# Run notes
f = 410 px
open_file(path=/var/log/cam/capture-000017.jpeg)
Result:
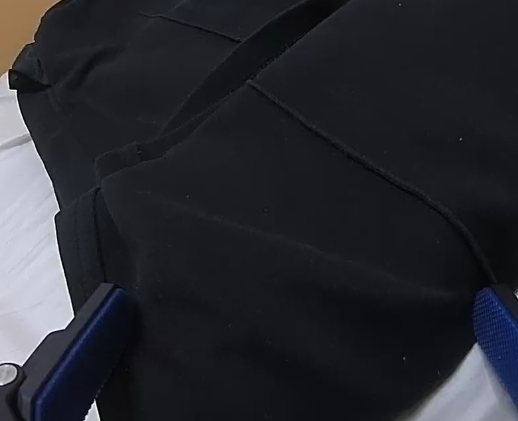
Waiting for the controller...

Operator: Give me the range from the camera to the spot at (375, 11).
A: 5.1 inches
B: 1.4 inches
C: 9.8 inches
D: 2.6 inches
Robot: A
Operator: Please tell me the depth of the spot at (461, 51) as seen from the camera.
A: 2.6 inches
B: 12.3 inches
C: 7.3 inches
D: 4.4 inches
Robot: D
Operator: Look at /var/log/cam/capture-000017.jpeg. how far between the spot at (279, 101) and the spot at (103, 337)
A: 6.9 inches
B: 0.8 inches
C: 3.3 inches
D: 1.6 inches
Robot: C
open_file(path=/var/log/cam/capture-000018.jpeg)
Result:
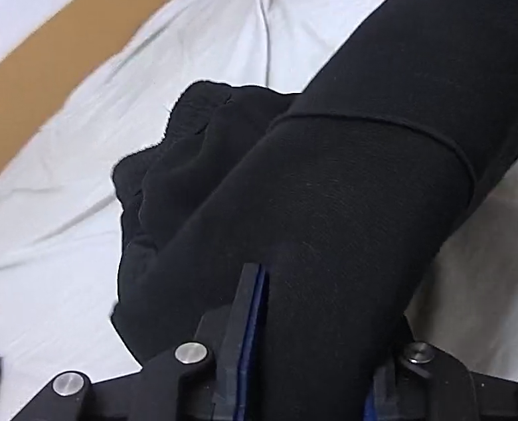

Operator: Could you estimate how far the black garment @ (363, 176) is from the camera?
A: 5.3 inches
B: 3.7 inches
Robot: B
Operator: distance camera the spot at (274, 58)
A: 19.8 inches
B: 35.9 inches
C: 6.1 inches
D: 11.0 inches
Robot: A
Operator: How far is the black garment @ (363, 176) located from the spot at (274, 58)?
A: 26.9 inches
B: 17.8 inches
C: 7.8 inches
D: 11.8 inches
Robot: B
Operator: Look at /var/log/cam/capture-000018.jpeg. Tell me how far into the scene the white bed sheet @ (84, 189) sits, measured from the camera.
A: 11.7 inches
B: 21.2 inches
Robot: B
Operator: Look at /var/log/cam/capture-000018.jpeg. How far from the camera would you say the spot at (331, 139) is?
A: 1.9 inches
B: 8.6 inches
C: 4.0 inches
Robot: C
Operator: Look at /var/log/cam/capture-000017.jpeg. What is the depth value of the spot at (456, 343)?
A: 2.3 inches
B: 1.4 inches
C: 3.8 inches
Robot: C
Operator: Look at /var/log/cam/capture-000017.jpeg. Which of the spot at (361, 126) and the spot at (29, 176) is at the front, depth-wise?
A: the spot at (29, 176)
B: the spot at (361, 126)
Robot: B
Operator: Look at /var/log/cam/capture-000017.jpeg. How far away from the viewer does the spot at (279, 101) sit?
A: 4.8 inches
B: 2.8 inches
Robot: A
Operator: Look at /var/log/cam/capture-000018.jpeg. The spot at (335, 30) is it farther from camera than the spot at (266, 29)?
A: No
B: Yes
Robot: A
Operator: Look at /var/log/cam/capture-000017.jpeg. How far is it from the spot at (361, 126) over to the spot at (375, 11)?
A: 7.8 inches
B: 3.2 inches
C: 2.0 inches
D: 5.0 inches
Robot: C
